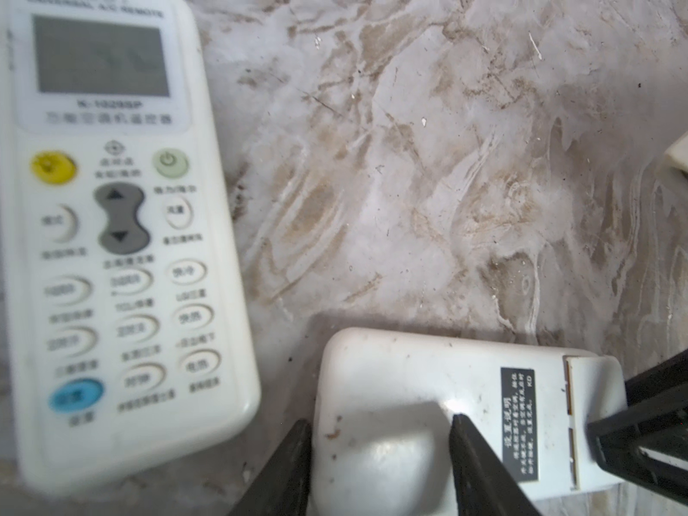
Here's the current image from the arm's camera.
Which is closer to the robot gripper's fingertips: the green button seen at (x=169, y=158), or the black label seen at (x=519, y=423)? the black label
Determine whether the gripper fingers lie to the left or right of the face-up white plastic remote seen at (x=134, y=368) in image coordinates. right
Relative to the photo, should the face-up white plastic remote seen at (x=134, y=368) be pushed down or up so it arrives at the green button seen at (x=169, y=158)? up
Destination is the black label seen at (x=519, y=423). Moving the face-up white plastic remote seen at (x=134, y=368) there: closer to the camera or farther from the camera? farther
